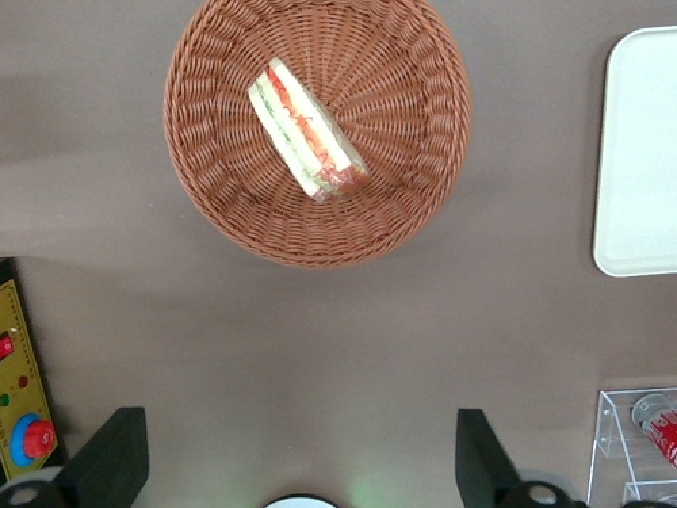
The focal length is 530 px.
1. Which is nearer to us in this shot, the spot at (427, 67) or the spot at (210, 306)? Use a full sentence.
Between the spot at (427, 67) and the spot at (210, 306), the one more in the foreground is the spot at (427, 67).
